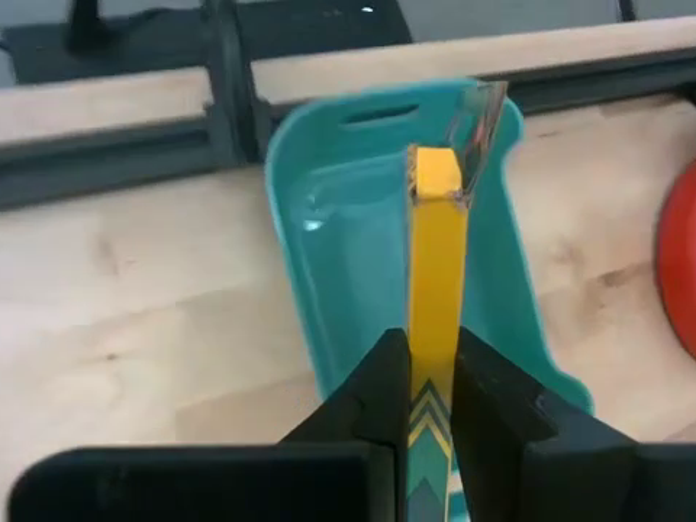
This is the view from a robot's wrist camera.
Point to the open teal bin, then give the depth in millimetres. x=354, y=248, 218 millimeters
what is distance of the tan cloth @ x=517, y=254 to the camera not in view
